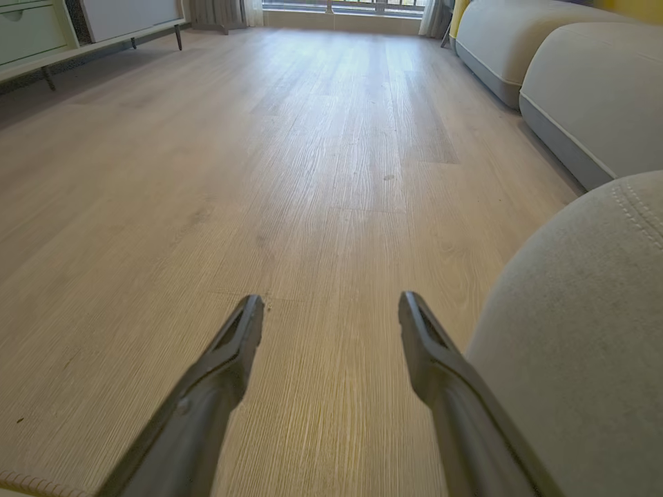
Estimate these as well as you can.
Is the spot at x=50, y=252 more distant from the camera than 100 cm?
No.
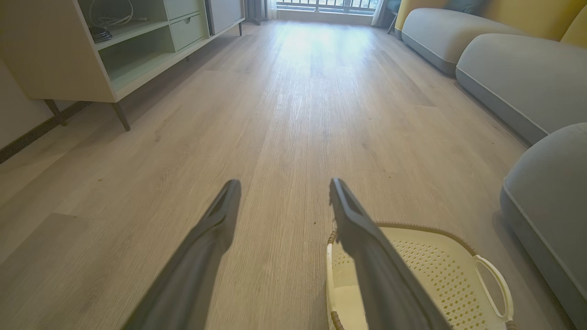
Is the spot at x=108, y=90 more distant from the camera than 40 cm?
Yes.
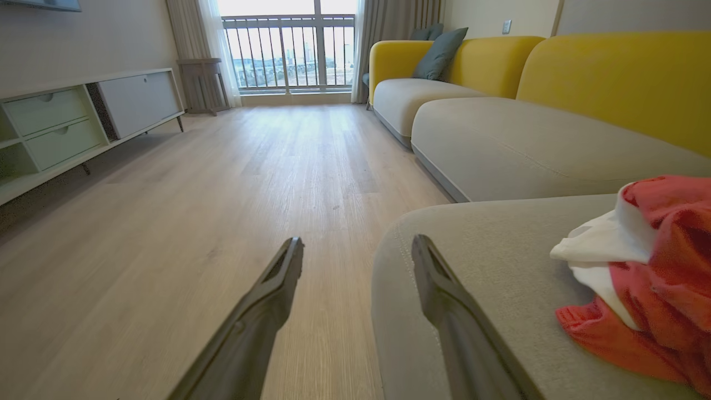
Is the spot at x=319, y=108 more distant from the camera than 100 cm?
Yes.
